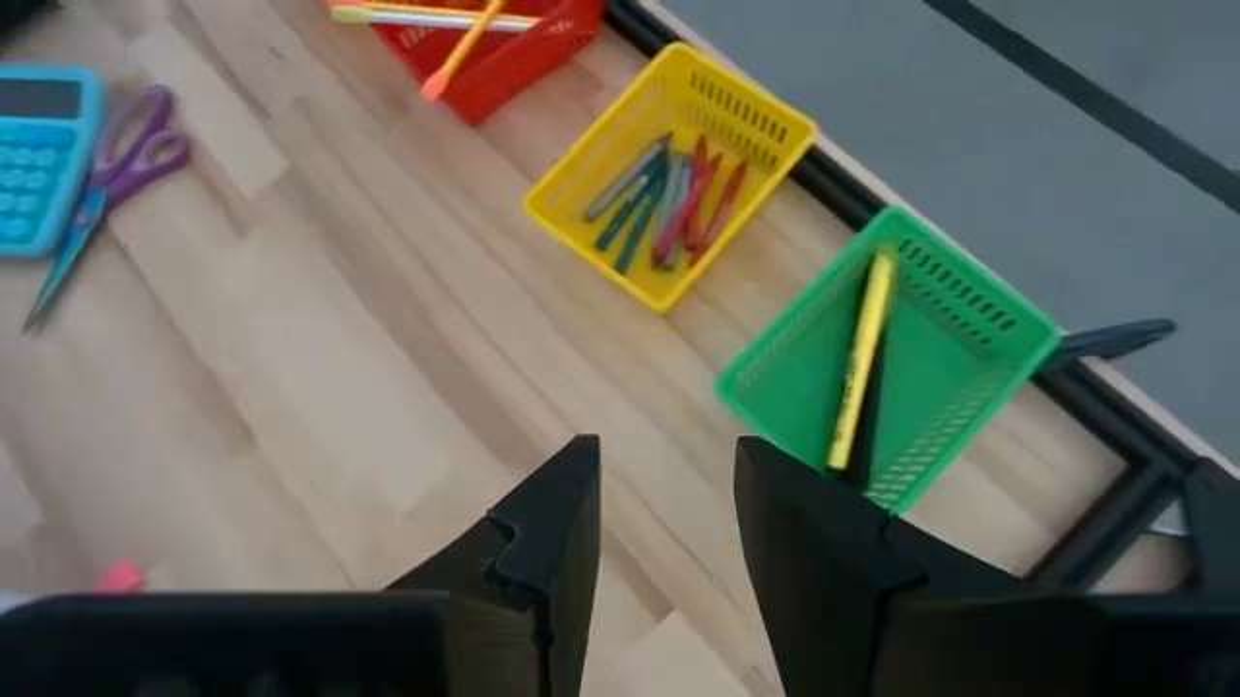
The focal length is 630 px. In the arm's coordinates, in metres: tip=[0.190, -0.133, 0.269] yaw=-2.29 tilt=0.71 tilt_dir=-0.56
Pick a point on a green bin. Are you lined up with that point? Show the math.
Green bin: pixel (971, 337)
Where the gripper would land if lowered vertically: (693, 539)
Gap right in the picture ≈ 0.169 m
Gap up in the picture ≈ 0.115 m
Picture right, in the arm's axes = (cos(yaw), sin(yaw)) = (cos(-2.29), sin(-2.29)) = (-0.659, -0.752)
Picture up, in the arm's axes = (-sin(yaw), cos(yaw)) = (0.752, -0.659)
Move = gap right · picture right + gap up · picture up = 0.169 · (-0.659, -0.752) + 0.115 · (0.752, -0.659) = (-0.025, -0.203) m
New position = tip + move = (0.190, -0.133) + (-0.025, -0.203) = (0.165, -0.336) m
Distance to move = √((-0.025)² + (-0.203)²) = 0.205 m
Lined up (within 0.02 m)? 0.205 ≥ 0.02, so no
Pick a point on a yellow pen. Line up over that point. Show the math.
Yellow pen: pixel (880, 283)
Where the gripper would land if lowered vertically: (693, 539)
Gap right in the picture ≈ 0.114 m
Gap up in the picture ≈ 0.143 m
Picture right, in the arm's axes = (cos(yaw), sin(yaw)) = (cos(-2.29), sin(-2.29)) = (-0.659, -0.752)
Picture up, in the arm's axes = (-sin(yaw), cos(yaw)) = (0.752, -0.659)
Move = gap right · picture right + gap up · picture up = 0.114 · (-0.659, -0.752) + 0.143 · (0.752, -0.659) = (0.032, -0.180) m
New position = tip + move = (0.190, -0.133) + (0.032, -0.180) = (0.222, -0.313) m
Distance to move = √(0.032² + (-0.180)²) = 0.183 m
Already lined up (within 0.02 m)? 0.183 ≥ 0.02, so no
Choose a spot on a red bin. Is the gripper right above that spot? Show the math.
Red bin: pixel (510, 59)
Where the gripper would land if lowered vertically: (693, 539)
Gap right in the picture ≈ -0.114 m
Gap up in the picture ≈ 0.314 m
Picture right, in the arm's axes = (cos(yaw), sin(yaw)) = (cos(-2.29), sin(-2.29)) = (-0.659, -0.752)
Picture up, in the arm's axes = (-sin(yaw), cos(yaw)) = (0.752, -0.659)
Move = gap right · picture right + gap up · picture up = -0.114 · (-0.659, -0.752) + 0.314 · (0.752, -0.659) = (0.311, -0.121) m
New position = tip + move = (0.190, -0.133) + (0.311, -0.121) = (0.501, -0.254) m
Distance to move = √(0.311² + (-0.121)²) = 0.334 m
Lined up (within 0.02 m)? 0.334 ≥ 0.02, so no
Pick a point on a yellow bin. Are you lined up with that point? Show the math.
Yellow bin: pixel (690, 97)
Where the gripper would land if lowered vertically: (693, 539)
Gap right in the picture ≈ 0.008 m
Gap up in the picture ≈ 0.286 m
Picture right, in the arm's axes = (cos(yaw), sin(yaw)) = (cos(-2.29), sin(-2.29)) = (-0.659, -0.752)
Picture up, in the arm's axes = (-sin(yaw), cos(yaw)) = (0.752, -0.659)
Move = gap right · picture right + gap up · picture up = 0.008 · (-0.659, -0.752) + 0.286 · (0.752, -0.659) = (0.210, -0.194) m
New position = tip + move = (0.190, -0.133) + (0.210, -0.194) = (0.400, -0.327) m
Distance to move = √(0.210² + (-0.194)²) = 0.286 m
Lined up (within 0.02 m)? 0.286 ≥ 0.02, so no
